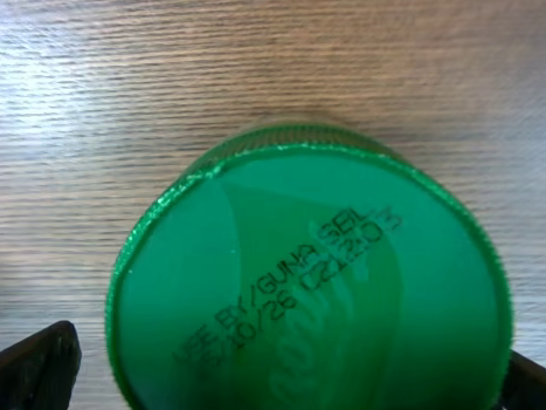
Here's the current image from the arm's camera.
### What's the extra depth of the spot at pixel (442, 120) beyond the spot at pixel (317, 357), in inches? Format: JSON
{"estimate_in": 2.6}

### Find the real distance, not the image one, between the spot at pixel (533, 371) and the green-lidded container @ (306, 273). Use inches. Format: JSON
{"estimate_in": 1.8}

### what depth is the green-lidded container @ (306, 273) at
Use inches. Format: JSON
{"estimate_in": 2.5}

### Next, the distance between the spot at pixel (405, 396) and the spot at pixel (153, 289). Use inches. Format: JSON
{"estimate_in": 1.9}

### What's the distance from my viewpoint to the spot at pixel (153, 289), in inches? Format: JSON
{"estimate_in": 2.5}

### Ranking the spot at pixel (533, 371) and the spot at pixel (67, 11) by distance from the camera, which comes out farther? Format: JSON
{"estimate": "spot at pixel (67, 11)"}

